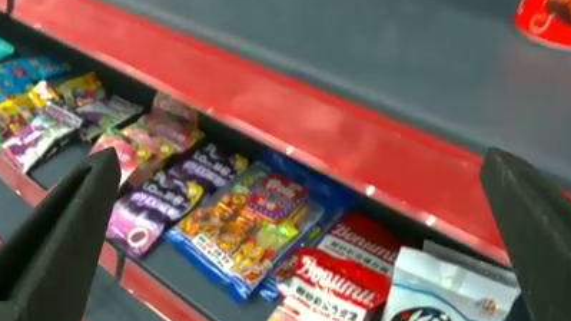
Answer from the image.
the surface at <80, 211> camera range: 9.8 cm
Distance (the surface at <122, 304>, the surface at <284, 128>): 92.8 cm
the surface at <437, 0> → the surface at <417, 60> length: 9.8 cm
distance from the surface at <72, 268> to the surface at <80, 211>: 1.2 cm
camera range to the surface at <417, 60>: 28.1 cm
